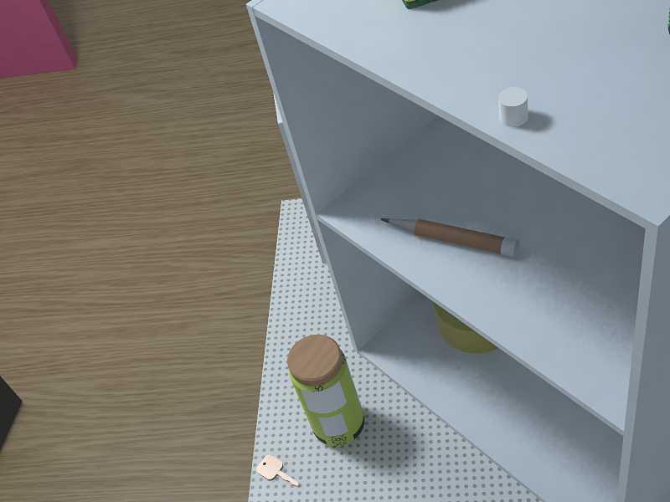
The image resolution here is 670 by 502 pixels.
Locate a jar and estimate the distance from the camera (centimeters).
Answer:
[326, 389], 97.8 centimeters

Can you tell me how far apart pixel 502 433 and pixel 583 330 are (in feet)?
0.905

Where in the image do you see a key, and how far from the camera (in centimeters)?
(273, 469), 107.1 centimeters

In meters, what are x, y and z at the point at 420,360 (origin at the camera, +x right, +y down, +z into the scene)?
(0.106, 0.135, 1.124)

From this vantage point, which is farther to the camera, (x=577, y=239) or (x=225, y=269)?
(x=225, y=269)

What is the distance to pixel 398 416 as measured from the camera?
3.573 ft

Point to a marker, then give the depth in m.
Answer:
(458, 236), 0.879 m

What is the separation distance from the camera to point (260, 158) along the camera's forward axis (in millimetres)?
2502

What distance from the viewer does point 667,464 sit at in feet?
2.836

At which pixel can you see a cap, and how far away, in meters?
[513, 106], 0.596 meters

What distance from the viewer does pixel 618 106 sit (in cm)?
60.4

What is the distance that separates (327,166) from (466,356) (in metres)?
0.331

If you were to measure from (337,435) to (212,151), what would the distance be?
162.4cm

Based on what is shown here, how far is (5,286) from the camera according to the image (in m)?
2.374

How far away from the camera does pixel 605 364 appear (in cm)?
77.8

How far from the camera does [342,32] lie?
2.341 feet

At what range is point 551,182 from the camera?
3.020ft

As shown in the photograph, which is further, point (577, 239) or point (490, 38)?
point (577, 239)

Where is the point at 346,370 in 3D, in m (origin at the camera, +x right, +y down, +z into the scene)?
(0.012, 0.130, 0.993)

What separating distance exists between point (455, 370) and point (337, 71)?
0.421 meters

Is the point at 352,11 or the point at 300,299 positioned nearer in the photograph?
the point at 352,11
